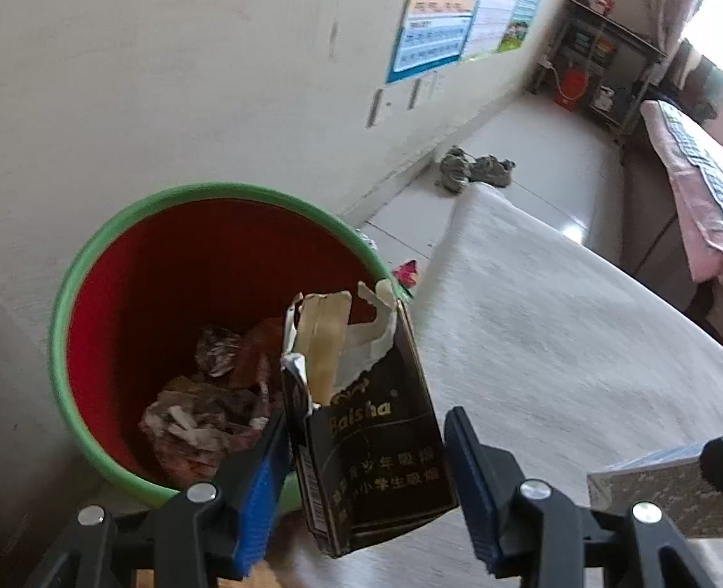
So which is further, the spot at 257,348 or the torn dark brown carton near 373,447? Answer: The spot at 257,348, it's more distant.
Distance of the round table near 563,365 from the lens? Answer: 0.284 m from the camera.
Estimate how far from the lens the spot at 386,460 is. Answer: I'd say 0.117 m.
